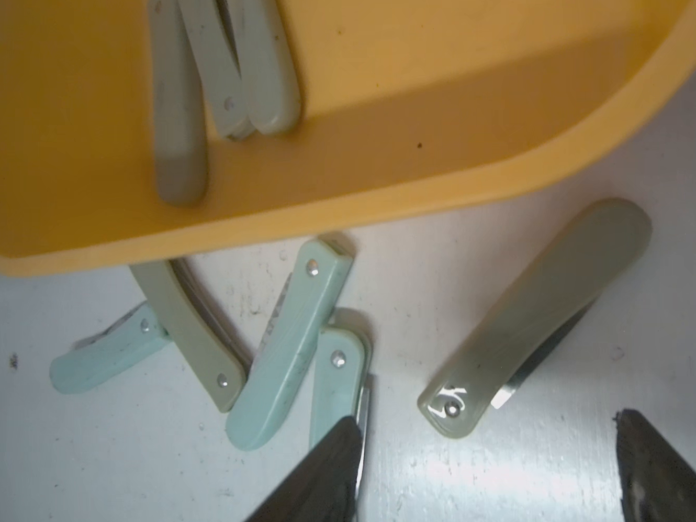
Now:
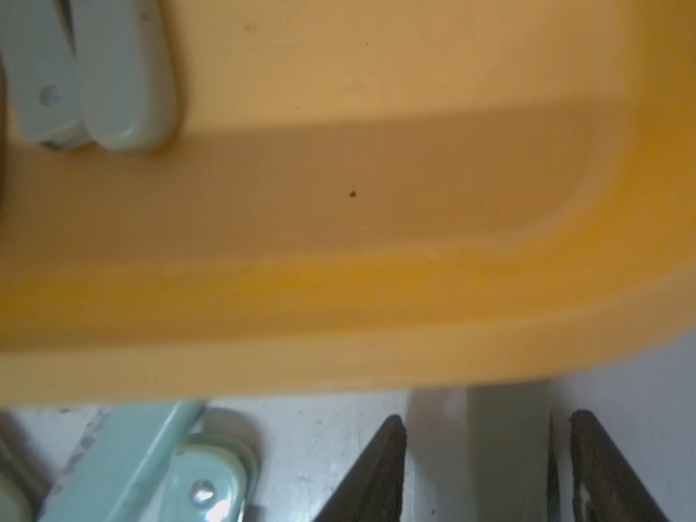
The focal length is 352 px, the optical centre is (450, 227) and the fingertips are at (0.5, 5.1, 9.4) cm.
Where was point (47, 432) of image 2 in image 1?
[246, 327]
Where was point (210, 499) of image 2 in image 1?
[343, 364]
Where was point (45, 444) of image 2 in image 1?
[247, 334]
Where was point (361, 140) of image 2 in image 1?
[423, 99]
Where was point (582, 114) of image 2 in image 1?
[601, 46]
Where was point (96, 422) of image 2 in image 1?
[274, 312]
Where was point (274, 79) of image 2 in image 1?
[359, 62]
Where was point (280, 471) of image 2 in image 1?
[385, 351]
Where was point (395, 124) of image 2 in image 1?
[448, 82]
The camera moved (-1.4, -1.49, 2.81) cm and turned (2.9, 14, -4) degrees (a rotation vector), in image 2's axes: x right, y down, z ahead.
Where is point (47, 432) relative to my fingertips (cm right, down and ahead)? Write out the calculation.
Same point in image 1: (246, 327)
Lens distortion: small
Corrected for the turn = (246, 327) rotated by (-2.9, -14, 4) degrees = (94, 349)
Disparity in y = 349 − 432 = -83 px
Pixels from centre = 349 − 227 = 122 px
Depth = (focal length × move down − pixels from centre × move ahead) / disparity = (352 × (-1.49) − 122 × 2.81) / (-83) = (-524.48 − 342.82) / (-83) = -867.3 / (-83) = 10.4 cm
Right of the camera ≈ -12.0 cm
Down from the camera ≈ 5.6 cm
From the fingertips = (right, down, depth) − fingertips = (-12.0, 5.6, 10.4) − (0.5, 5.1, 9.4) = (-12.5, 0.5, 1.0) cm
Between the fingers? no
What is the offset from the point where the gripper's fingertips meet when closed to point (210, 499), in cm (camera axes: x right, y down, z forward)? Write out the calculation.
Same point in image 1: (343, 364)
Lens distortion: small
Corrected for the turn = (343, 364) rotated by (-2.9, -14, 4) degrees = (223, 391)
Disparity in y = 391 − 499 = -108 px
Pixels from centre = 391 − 227 = 164 px
Depth = (focal length × move down − pixels from centre × move ahead) / disparity = (352 × (-1.49) − 164 × 2.81) / (-108) = (-524.48 − 460.84) / (-108) = -985.32 / (-108) = 9.1 cm
Right of the camera ≈ -6.3 cm
Down from the camera ≈ 6.6 cm
From the fingertips = (right, down, depth) − fingertips = (-6.3, 6.6, 9.1) − (0.5, 5.1, 9.4) = (-6.8, 1.5, -0.3) cm
Between the fingers? no
